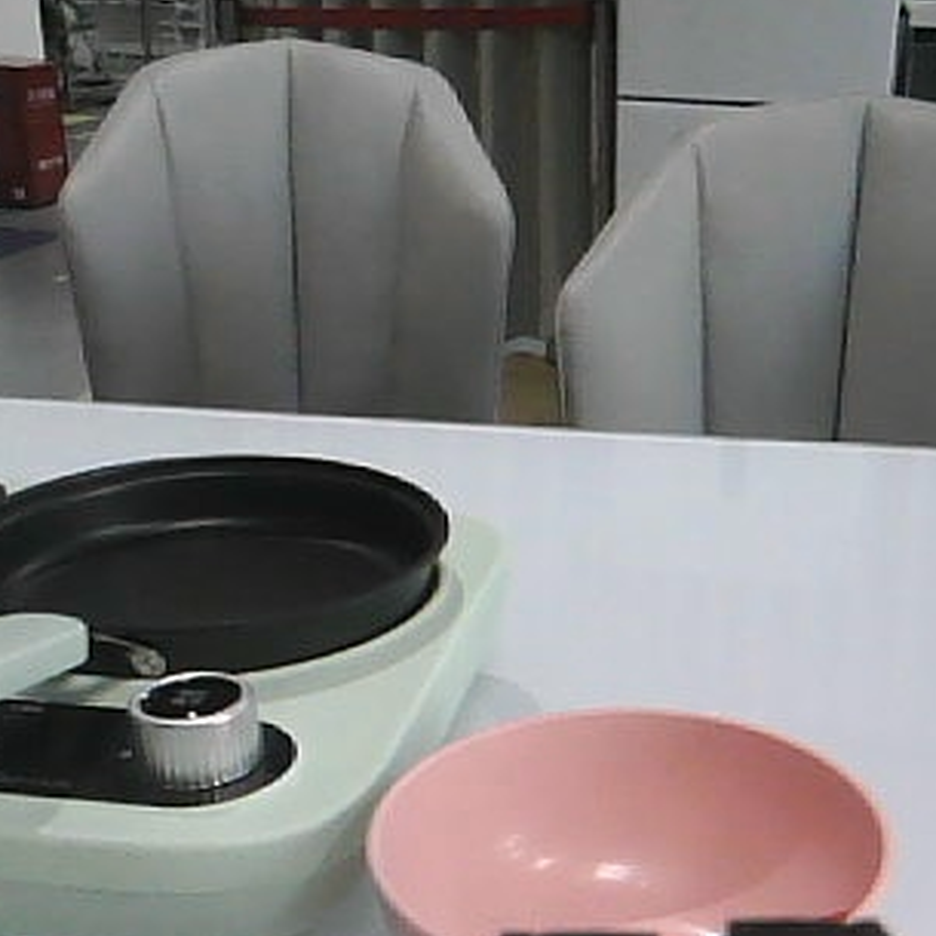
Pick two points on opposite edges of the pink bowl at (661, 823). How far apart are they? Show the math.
Physical span ≈ 12.9 cm
Edges: (376, 874), (888, 848)
Span in pixels = √((888 − 376)² + (874 − 848)²) = 513 px
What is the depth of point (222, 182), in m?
1.737
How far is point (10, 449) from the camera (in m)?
0.847
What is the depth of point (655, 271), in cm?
130.4
